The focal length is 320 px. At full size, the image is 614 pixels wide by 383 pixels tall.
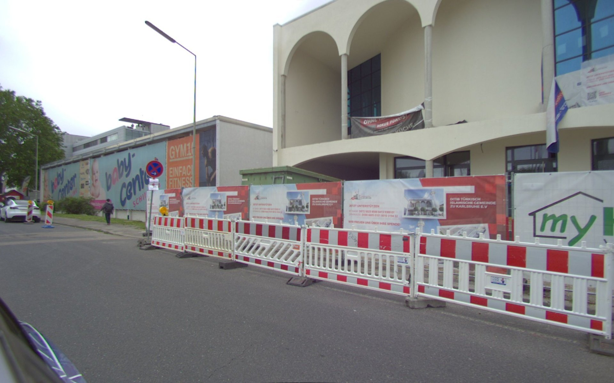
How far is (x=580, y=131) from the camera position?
11.7 meters

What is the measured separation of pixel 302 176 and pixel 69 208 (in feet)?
103

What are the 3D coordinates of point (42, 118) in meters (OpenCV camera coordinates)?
(-50.83, -13.71, 62.50)

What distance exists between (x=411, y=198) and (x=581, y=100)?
1010 cm

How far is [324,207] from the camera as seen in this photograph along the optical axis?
8.09 meters

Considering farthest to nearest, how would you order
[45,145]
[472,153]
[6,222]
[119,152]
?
[45,145] > [119,152] > [6,222] > [472,153]

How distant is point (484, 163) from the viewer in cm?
1359

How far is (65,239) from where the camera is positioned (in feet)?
42.8

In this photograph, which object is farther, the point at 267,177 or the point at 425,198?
the point at 267,177

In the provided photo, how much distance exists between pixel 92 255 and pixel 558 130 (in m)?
14.8

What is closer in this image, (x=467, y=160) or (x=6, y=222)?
(x=467, y=160)

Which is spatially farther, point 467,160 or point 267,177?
point 467,160

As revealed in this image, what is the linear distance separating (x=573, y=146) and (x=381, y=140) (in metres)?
7.09

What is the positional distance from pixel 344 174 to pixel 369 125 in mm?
9100

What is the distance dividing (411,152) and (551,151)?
16.8 ft

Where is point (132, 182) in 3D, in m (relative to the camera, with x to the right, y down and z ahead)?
(-16.77, -0.77, 31.60)

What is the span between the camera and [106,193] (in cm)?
3596

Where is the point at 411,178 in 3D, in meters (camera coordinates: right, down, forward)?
(2.27, -0.24, 6.64)

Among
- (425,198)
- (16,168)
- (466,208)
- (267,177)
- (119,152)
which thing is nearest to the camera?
(466,208)

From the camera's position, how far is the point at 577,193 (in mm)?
4893

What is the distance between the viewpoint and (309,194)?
331 inches

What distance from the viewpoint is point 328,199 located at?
802 centimetres

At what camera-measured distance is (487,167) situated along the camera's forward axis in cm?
1352
